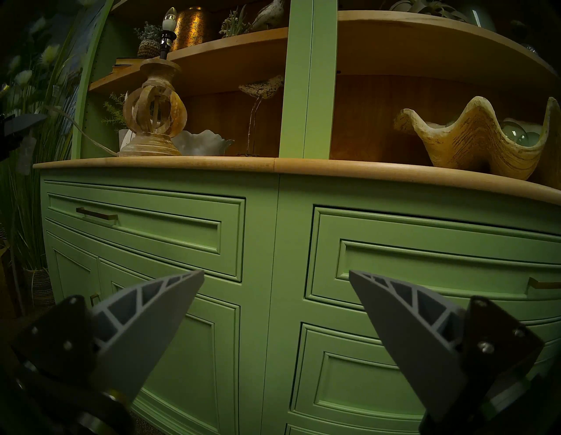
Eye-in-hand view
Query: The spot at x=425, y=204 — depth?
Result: 243 mm.
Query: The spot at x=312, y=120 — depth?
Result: 405 mm.
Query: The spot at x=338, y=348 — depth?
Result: 300 mm.
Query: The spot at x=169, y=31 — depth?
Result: 409 mm.
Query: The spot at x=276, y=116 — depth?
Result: 708 mm.
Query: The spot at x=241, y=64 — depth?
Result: 552 mm.
